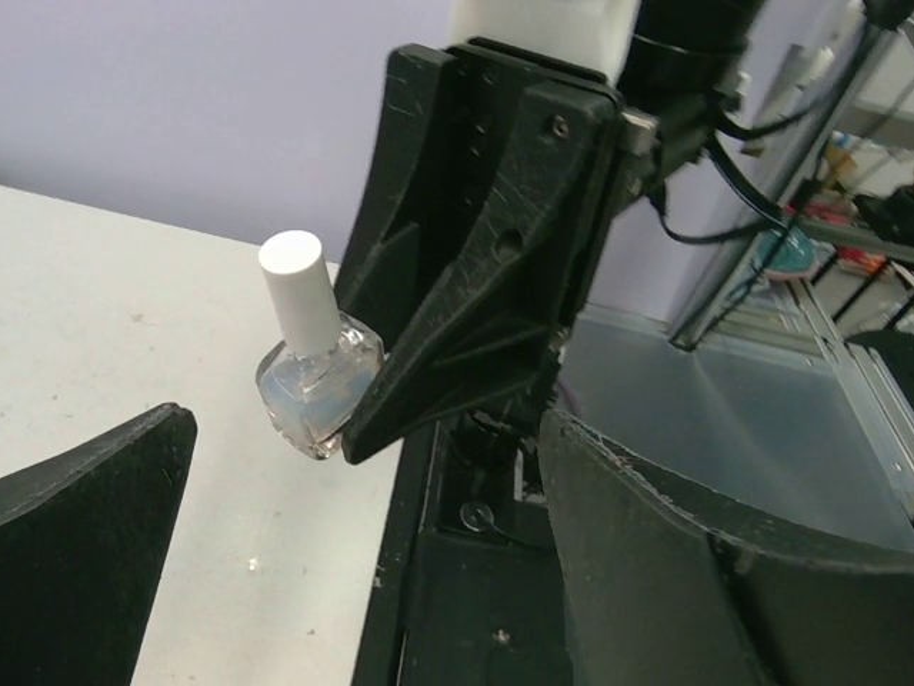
(1) If the image were displayed upside down on a monitor, which of the white cap at column 292, row 265 or the bottle at column 317, row 370 would a viewer see further down the screen?
Solution: The white cap
(2) For a person standing where the camera is and facing the same way, which hand, right or left, is nearer to the white cap at column 292, row 265?
Solution: Left
(3) Moving the white cap at column 292, row 265 away from the photo's centre by pushing: which side is the pusher on, right or left?
Solution: Right
